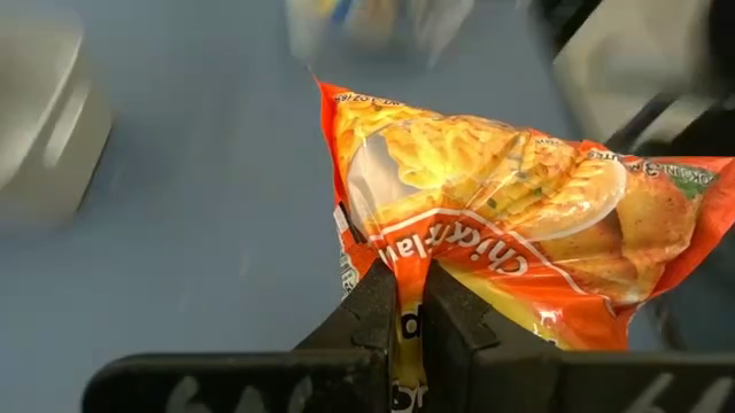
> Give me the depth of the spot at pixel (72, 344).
26.7 centimeters, roughly.
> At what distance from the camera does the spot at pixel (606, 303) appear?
11.2 centimeters.
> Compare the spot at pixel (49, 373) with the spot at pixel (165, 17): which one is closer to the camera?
The nearer one is the spot at pixel (49, 373).
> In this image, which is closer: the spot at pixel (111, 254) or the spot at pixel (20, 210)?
The spot at pixel (20, 210) is in front.
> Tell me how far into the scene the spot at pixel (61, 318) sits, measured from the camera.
I'd say 27.2 centimeters.
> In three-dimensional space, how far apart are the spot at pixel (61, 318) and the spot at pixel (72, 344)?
approx 2.2 centimeters
